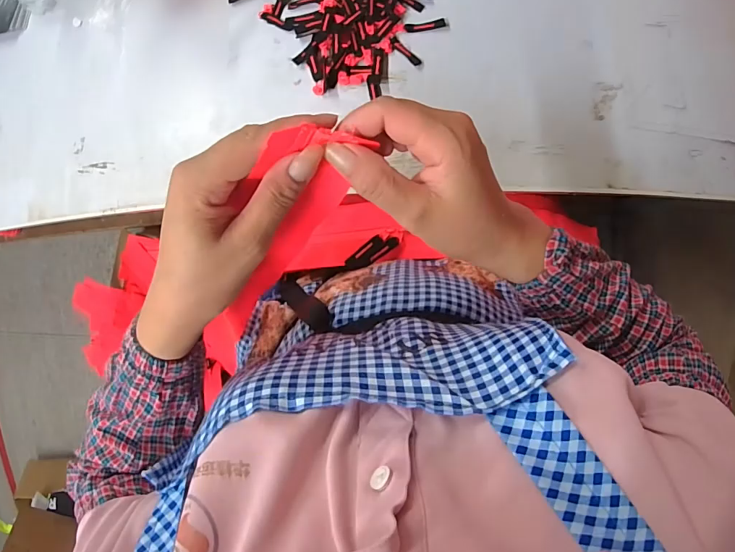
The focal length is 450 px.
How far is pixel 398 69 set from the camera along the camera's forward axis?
464 millimetres

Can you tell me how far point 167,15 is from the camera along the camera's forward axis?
0.474 m

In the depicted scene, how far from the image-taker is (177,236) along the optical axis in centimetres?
22.0

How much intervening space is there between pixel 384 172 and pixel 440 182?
0.029 metres

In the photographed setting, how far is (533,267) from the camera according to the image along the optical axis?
0.878ft

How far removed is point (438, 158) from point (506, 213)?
63 mm

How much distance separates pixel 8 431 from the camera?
1.311m

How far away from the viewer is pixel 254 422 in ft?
0.672

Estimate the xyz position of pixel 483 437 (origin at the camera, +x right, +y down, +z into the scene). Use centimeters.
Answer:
(5.5, 7.6, 19.6)

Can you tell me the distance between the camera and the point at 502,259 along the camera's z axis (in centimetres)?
26.3

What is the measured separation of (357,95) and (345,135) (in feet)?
0.908

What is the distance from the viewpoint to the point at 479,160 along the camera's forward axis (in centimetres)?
22.8

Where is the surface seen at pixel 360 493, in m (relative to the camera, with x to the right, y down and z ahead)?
(-0.003, 0.094, 0.176)

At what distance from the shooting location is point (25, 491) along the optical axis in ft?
3.637

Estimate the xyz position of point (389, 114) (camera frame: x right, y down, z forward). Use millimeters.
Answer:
(12, -81, 213)

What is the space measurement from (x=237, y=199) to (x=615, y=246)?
1017 mm
